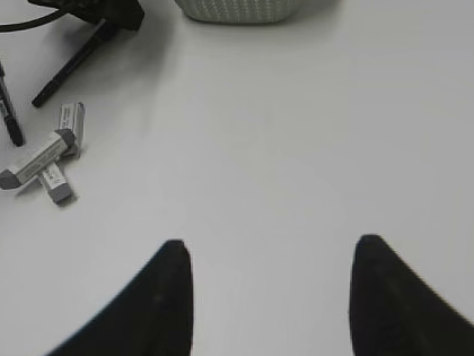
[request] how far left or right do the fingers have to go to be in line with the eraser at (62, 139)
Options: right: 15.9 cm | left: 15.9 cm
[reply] left: 15.9 cm
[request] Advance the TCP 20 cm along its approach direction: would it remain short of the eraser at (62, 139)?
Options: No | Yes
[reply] Yes
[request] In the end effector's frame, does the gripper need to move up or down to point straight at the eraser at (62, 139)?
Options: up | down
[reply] down
